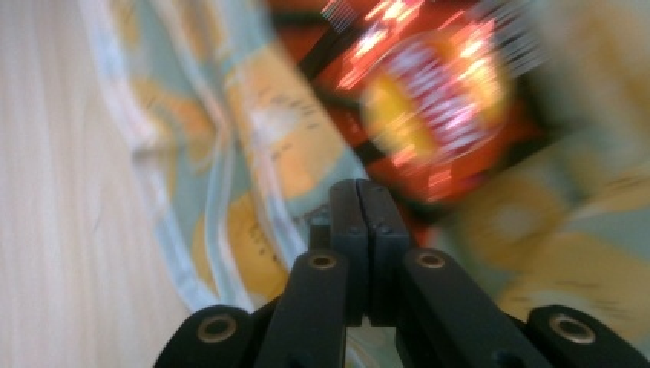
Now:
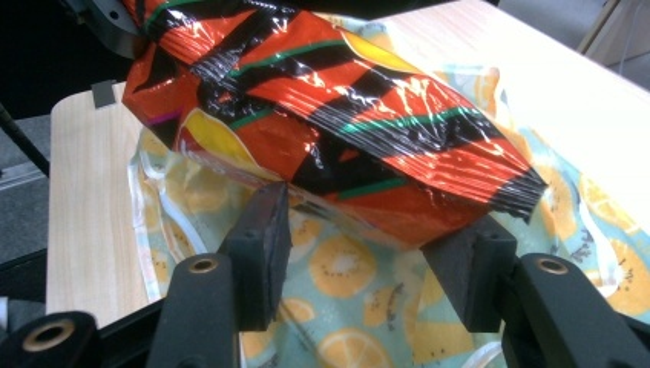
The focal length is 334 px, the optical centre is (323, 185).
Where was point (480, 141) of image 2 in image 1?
moved
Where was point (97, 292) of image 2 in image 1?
[15, 133]
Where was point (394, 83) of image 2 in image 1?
moved
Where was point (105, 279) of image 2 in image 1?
[26, 117]
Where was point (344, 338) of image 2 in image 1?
hidden
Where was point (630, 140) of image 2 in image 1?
out of view
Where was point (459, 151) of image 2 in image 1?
moved
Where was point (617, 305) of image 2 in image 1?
out of view
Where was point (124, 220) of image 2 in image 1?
[50, 32]
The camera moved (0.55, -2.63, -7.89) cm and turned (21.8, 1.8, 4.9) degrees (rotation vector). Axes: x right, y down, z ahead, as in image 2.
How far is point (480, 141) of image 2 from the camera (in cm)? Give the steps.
Same point in image 1: it moved, so can't triangulate
Depth: about 7.9 cm
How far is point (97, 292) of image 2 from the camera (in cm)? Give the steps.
Same point in image 1: (15, 133)
Lens distortion: small
Without the rotation = (15, 133) rotated by (-21.8, -1.8, -4.9) degrees = (-13, 291)
Shift in x = -13 - 97 = -110 px
Pixels from centre = -13 - 323 = -336 px
Depth = (focal length * move right - pixels from centre * move ahead) / shift = (334 * 0.55 - (-336) * (-7.89)) / (-110) = (183.7 - 2651.04) / (-110) = -2467.34 / (-110) = 22.4 cm
